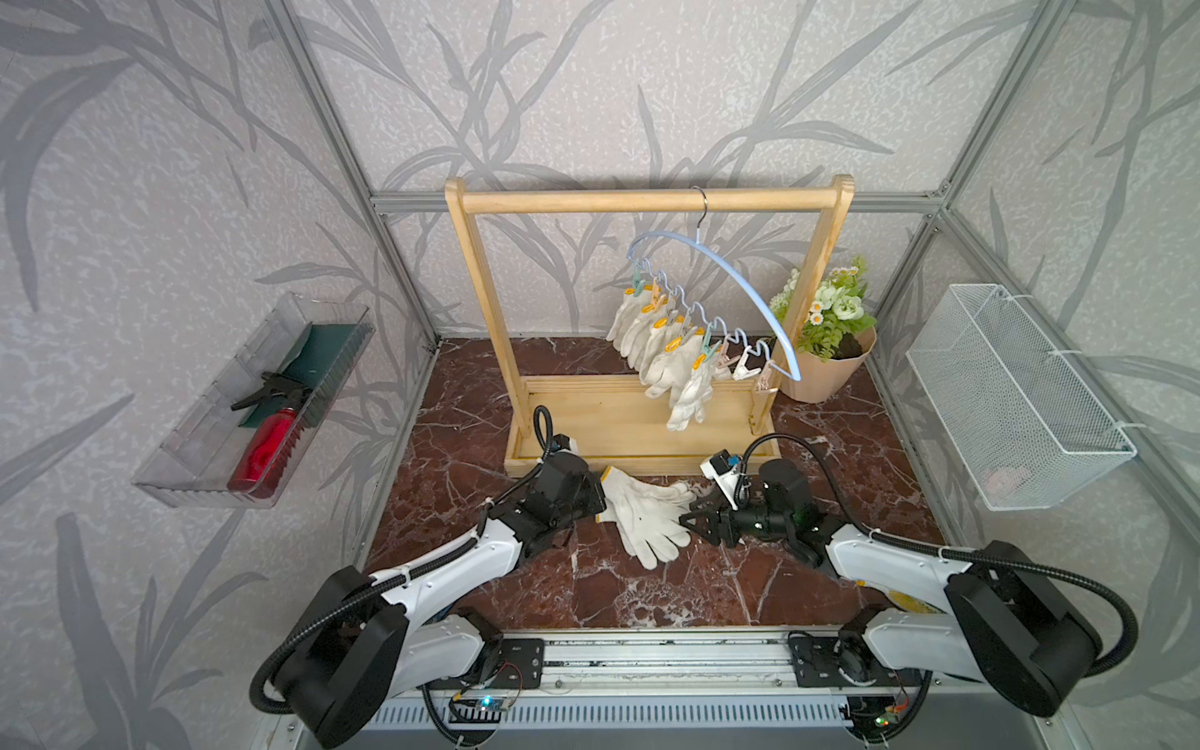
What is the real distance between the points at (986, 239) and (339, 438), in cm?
130.9
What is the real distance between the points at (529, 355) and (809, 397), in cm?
70.2
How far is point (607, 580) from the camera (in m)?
0.84
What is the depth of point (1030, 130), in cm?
78.2
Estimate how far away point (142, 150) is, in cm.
53.7
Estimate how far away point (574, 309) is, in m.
1.21
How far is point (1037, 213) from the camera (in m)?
0.77
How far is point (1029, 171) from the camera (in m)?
0.78
